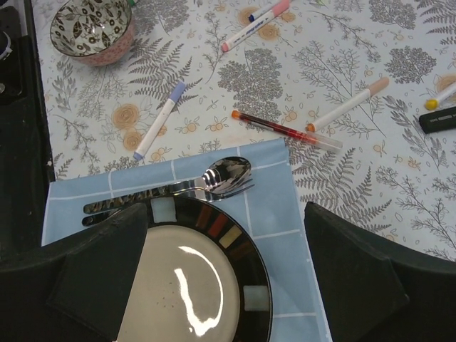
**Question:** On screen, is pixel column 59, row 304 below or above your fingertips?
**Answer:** below

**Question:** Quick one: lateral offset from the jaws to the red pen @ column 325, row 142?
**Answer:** right: 11.6 centimetres

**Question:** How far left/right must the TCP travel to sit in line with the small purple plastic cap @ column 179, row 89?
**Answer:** left: 6.6 centimetres

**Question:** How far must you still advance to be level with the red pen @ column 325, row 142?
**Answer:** 16.2 centimetres

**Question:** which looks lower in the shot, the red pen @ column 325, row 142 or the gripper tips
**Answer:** the gripper tips

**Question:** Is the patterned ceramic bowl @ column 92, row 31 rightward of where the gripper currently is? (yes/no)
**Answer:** no

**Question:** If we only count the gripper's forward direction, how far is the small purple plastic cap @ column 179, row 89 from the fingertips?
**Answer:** 25.4 centimetres

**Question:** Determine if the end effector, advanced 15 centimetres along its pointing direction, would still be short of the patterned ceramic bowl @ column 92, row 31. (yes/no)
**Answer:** yes

